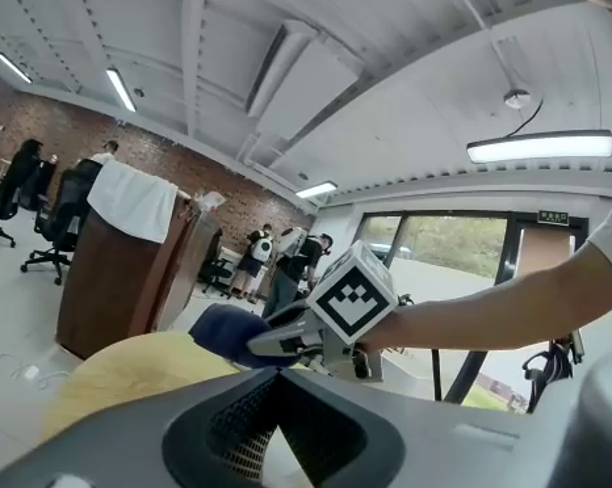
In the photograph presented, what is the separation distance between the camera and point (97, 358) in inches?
6.43

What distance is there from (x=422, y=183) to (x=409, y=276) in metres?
1.349

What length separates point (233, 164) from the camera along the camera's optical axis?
402.9 cm

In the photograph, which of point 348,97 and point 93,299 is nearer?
point 93,299

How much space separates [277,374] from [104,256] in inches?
35.66

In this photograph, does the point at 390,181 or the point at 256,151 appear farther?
the point at 256,151

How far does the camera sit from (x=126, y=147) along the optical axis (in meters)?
2.932

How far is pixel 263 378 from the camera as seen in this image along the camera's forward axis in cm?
8.3

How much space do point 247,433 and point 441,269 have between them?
3.020 m

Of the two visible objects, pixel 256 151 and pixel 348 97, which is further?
pixel 256 151

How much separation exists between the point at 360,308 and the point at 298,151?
3544 mm

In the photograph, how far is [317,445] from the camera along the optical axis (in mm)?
58

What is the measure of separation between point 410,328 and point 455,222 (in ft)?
10.205

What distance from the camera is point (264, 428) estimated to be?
0.070m

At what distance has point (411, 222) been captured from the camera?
3.147 m

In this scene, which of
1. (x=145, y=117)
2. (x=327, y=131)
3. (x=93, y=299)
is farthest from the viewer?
(x=145, y=117)

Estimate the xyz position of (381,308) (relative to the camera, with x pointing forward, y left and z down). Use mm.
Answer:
(180, -73, 60)

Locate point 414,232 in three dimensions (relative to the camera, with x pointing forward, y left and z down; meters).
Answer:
(3.026, -1.704, -0.206)

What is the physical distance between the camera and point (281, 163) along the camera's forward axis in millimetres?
3867

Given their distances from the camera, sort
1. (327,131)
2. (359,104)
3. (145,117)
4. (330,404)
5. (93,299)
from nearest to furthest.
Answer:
(330,404) → (93,299) → (359,104) → (327,131) → (145,117)

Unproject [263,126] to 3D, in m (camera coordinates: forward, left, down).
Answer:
(2.526, 0.533, -1.624)

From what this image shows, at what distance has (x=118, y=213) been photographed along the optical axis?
1.777 feet

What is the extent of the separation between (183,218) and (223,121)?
310.9 cm
